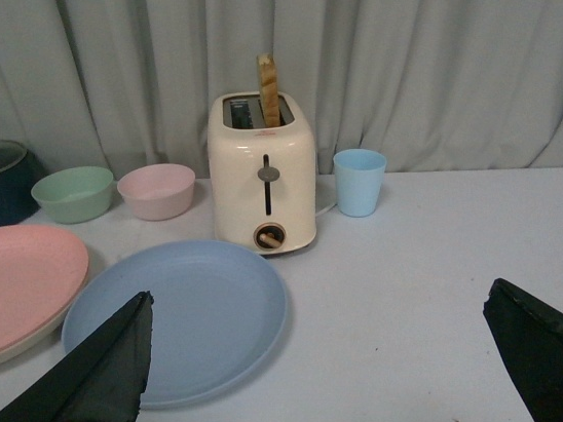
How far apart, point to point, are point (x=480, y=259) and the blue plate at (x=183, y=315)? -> 37.9 cm.
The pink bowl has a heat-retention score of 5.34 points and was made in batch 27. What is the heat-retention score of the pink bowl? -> 5.34 points
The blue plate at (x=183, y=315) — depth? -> 44.6 cm.
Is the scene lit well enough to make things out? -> Yes, the lighting is bright and fairly even.
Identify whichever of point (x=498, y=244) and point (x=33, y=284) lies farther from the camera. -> Point (x=498, y=244).
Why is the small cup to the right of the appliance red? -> It isn't red; it's light blue.
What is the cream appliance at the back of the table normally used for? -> Toasting bread
